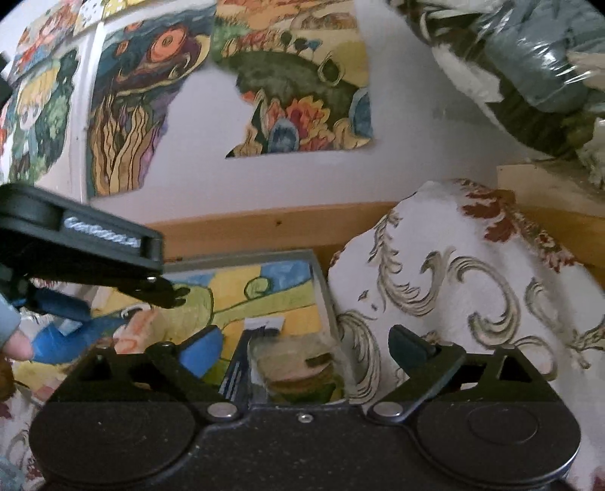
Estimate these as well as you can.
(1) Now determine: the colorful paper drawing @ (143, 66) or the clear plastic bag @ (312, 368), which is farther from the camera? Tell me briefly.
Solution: The colorful paper drawing, by depth.
